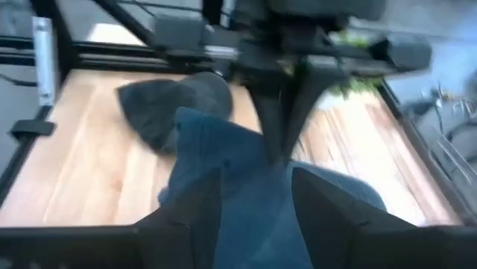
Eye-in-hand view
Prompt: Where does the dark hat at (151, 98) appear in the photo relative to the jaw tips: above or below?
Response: The dark hat at (151, 98) appears above the jaw tips in the photo.

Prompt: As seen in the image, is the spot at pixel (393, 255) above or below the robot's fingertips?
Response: The spot at pixel (393, 255) appears below the robot's fingertips in the image.

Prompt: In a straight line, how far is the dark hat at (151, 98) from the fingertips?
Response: I'd put it at 36.2 cm.

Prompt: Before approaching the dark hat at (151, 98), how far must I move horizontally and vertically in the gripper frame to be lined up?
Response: Move the gripper 16.0 cm left and 3.1 cm down.

